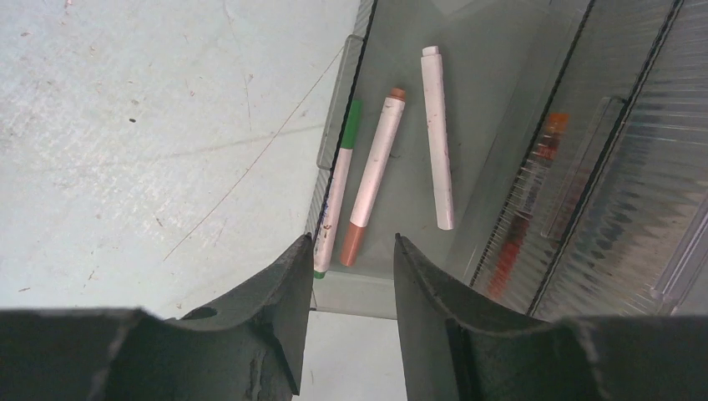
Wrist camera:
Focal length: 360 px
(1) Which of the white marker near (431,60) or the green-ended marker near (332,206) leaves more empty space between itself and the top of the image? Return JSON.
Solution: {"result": "the green-ended marker"}
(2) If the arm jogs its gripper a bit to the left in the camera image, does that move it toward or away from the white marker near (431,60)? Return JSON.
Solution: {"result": "away from"}
